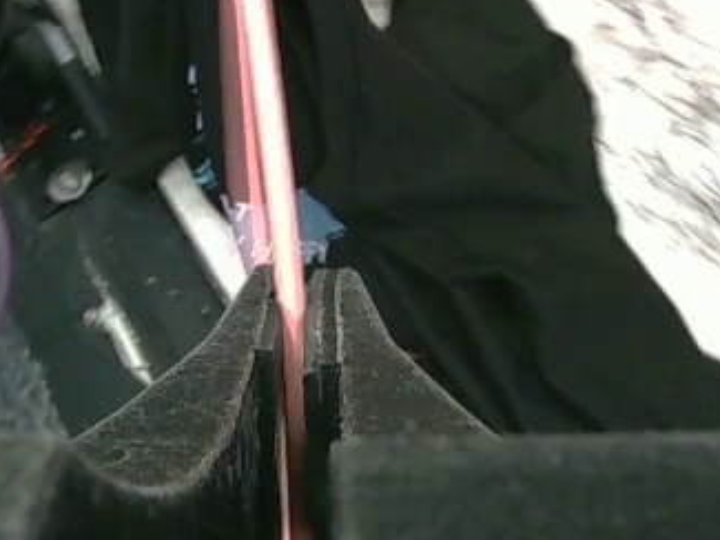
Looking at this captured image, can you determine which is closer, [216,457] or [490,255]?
[216,457]

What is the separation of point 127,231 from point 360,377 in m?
0.508

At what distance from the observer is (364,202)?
436 mm

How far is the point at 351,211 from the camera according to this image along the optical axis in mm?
445

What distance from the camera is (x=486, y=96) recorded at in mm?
475

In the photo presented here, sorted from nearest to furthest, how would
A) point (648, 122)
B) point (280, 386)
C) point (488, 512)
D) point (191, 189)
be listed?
point (488, 512) → point (280, 386) → point (648, 122) → point (191, 189)

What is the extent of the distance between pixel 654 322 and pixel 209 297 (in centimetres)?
26.3

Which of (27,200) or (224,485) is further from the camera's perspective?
(27,200)

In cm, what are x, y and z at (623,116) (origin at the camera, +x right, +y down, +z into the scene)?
(15.5, -9.1, 50.9)

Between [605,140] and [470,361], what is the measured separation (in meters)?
0.160

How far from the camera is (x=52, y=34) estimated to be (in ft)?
2.071

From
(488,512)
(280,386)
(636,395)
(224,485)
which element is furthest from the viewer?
(636,395)

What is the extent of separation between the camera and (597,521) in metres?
0.034

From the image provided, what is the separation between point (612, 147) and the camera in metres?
0.506

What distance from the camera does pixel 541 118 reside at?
459mm

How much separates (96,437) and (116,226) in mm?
522

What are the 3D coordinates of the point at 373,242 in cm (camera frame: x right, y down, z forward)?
(0.7, -1.5, 46.2)

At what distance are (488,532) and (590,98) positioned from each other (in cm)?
46.2

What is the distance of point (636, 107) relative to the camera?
0.509 m

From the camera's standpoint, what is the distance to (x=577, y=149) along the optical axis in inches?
17.61

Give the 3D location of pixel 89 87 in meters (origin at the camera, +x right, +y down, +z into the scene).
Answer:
(-0.195, -0.132, 0.616)

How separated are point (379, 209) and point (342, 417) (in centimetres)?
35.8

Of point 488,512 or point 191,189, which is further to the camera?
point 191,189
